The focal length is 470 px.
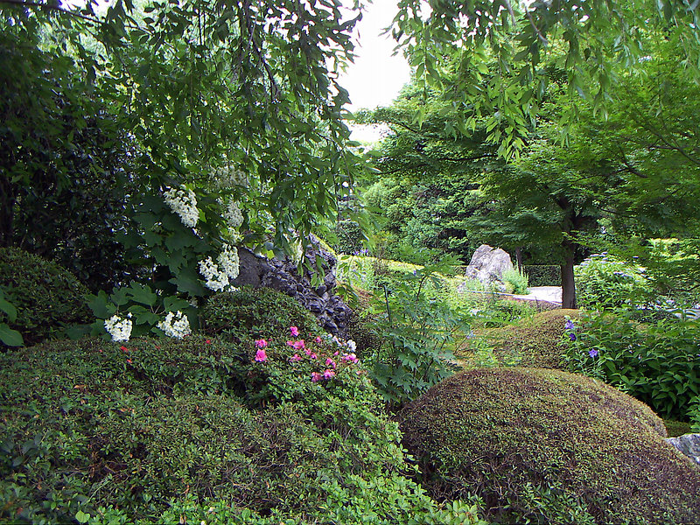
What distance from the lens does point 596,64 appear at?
2.50 metres

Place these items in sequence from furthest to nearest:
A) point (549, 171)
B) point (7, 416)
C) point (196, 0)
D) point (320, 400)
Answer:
point (549, 171)
point (196, 0)
point (320, 400)
point (7, 416)

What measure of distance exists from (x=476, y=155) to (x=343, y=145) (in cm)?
558

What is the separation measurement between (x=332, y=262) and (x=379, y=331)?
4.44ft

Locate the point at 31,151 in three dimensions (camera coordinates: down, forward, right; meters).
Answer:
(-0.79, 3.34, -2.27)

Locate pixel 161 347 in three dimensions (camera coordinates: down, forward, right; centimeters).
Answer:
(43, 238, -96)

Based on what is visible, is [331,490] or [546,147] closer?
[331,490]

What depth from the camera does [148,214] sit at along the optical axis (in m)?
2.89

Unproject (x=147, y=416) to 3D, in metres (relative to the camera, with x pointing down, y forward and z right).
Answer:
(0.60, 1.84, -0.79)

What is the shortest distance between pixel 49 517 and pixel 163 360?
931 millimetres

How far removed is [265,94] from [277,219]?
781 millimetres

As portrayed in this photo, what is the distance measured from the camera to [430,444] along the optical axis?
2285 millimetres

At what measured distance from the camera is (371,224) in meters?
2.64

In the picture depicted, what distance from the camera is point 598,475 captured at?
6.39 feet

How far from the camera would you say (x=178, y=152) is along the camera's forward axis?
3289 mm

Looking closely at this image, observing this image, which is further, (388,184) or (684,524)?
(388,184)

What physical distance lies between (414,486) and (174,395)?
44.1 inches

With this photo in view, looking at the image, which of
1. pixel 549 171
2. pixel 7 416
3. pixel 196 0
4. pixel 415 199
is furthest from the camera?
pixel 415 199

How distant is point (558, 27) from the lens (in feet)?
7.48

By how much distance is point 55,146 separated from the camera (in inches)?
132

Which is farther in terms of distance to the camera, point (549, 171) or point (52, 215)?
point (549, 171)

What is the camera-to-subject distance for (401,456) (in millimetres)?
2102

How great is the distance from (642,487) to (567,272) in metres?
5.77
